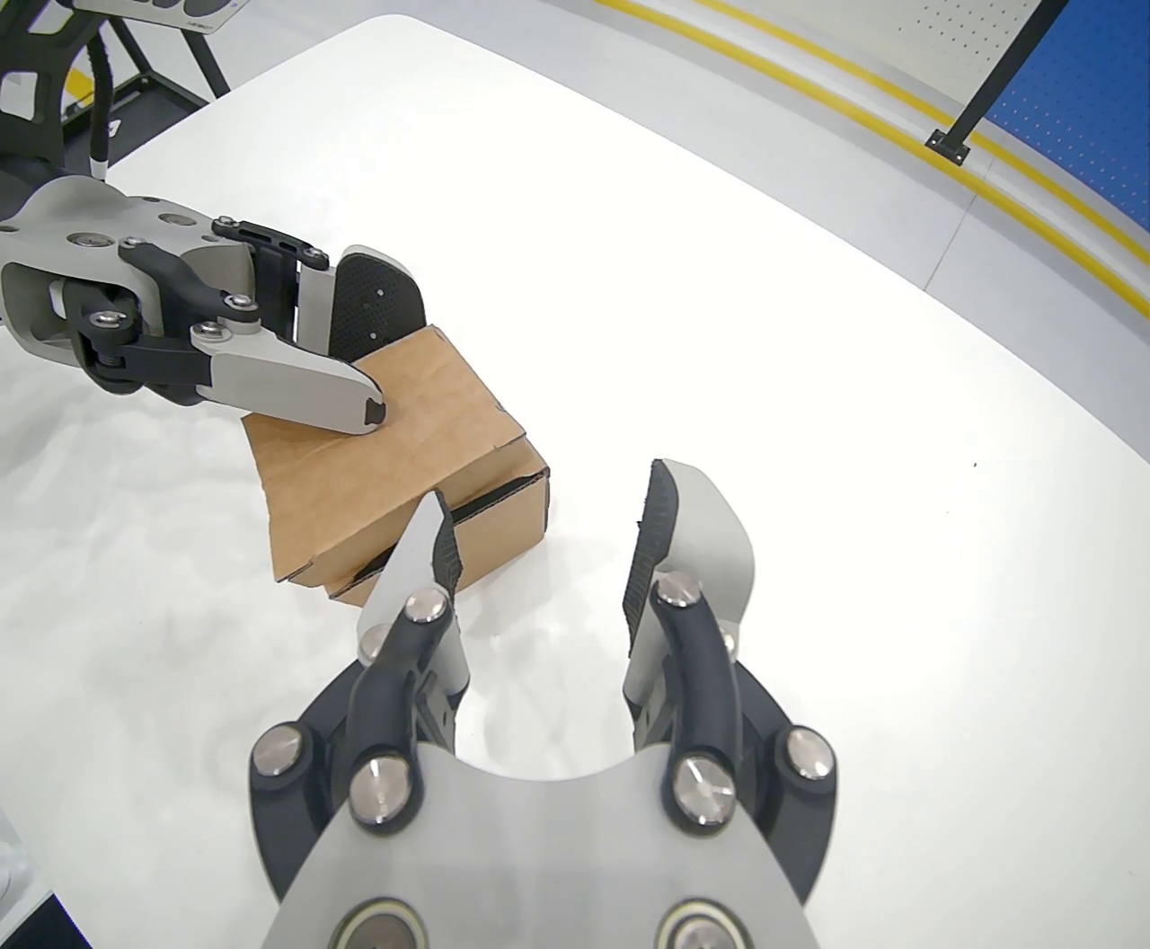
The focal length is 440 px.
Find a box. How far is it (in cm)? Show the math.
Position in the image: (341, 495)
Endpoints: (270, 544), (515, 421)
Span in the image = √((515 - 270)² + (544 - 421)²) = 274 px
Real span ≈ 8.5 cm
Depth = focal length · real span / span in the image = 440 · 8.5 / 274 = 13.6 cm
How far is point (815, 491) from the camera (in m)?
0.24
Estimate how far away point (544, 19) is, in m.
1.50
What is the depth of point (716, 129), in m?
1.31
